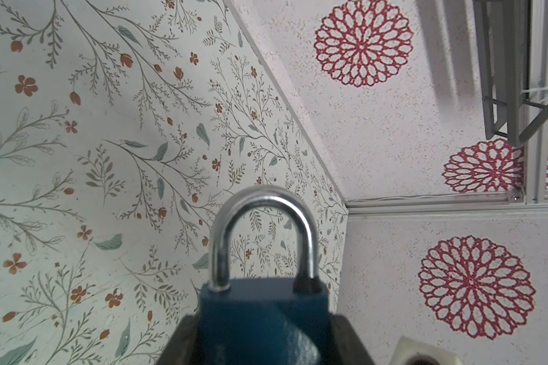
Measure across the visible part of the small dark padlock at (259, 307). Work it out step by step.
Physical size ≈ 3.4 cm
Opposite edges: (200, 307), (328, 307)
Apparent size = 328 − 200 = 128 px
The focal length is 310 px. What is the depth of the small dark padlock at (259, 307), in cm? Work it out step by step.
Distance = focal length × physical size ÷ apparent size = 310 × 3.4 ÷ 128 = 8.2 cm
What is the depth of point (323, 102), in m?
0.68
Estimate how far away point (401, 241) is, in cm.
79.5
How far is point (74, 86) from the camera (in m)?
0.30
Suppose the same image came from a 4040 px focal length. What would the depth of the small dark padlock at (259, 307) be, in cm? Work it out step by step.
Distance = focal length × physical size ÷ apparent size = 4040 × 3.4 ÷ 128 = 107.3 cm
